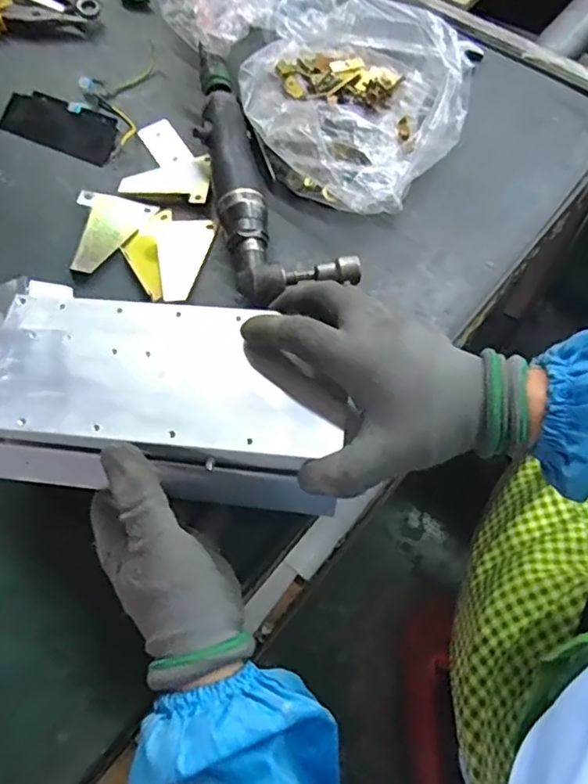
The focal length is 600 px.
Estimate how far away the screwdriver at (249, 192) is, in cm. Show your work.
Edges: (199, 47), (359, 281)
True span across the view ≈ 24.6 cm
Span in the image = √((359 − 199)² + (281 − 47)²) = 283 px
Depth = focal length × true span / span in the image = 600 × 24.6 / 283 = 52.2 cm
